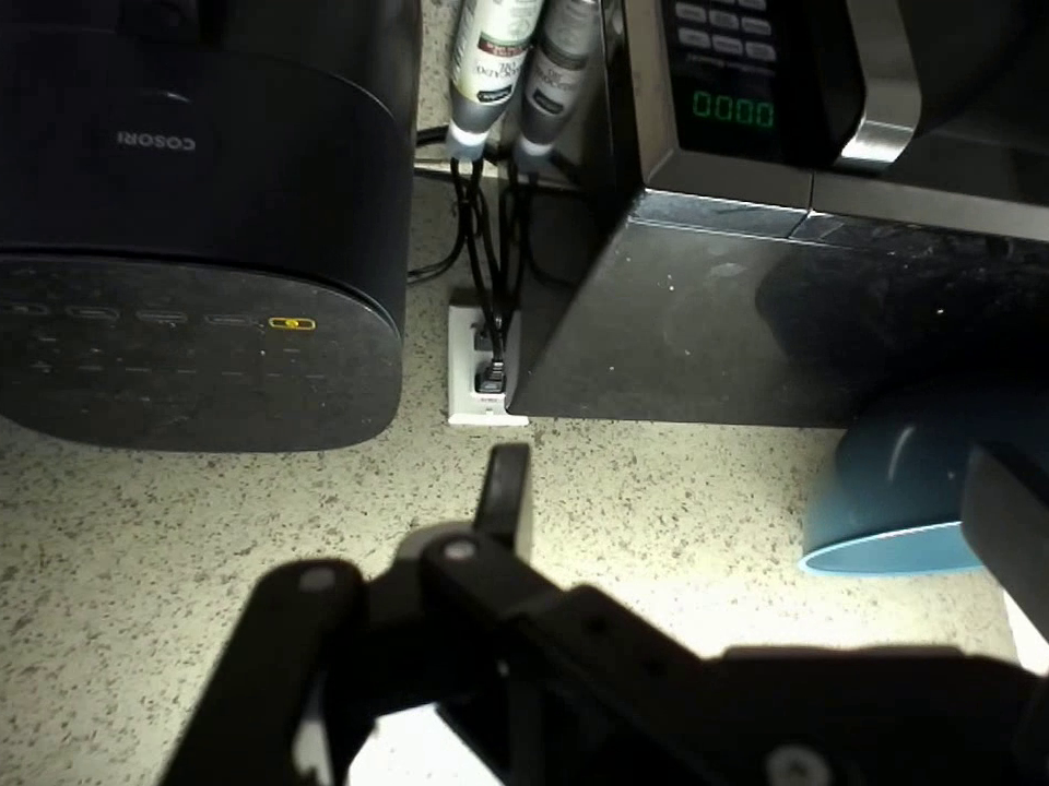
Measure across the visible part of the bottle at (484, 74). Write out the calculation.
Physical size ≈ 4.9 cm
Opposite edges: (453, 64), (515, 84)
Size in the image = sqrt((515 - 453)^2 + (84 - 64)^2) = 65 px
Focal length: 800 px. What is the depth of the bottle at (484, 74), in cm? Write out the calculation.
Depth = focal length * physical size / size in the image = 800 * 4.9 / 65 = 60.3 cm
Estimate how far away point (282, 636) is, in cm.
9.5
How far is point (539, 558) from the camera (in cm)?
68.8
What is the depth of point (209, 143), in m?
0.41
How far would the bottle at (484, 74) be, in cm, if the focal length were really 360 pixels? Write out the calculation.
Depth = focal length * physical size / size in the image = 360 * 4.9 / 65 = 27.1 cm
